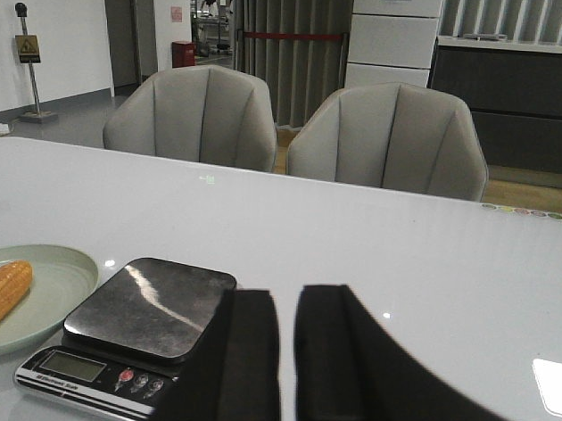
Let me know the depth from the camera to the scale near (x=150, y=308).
45.1 cm.

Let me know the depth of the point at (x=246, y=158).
117.6 cm.

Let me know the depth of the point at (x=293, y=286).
56.5 cm.

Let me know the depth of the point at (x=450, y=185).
103.9 cm.

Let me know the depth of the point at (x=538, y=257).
66.6 cm.

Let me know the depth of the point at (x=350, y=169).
117.4 cm.

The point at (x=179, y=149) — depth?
It's 127.5 cm away.

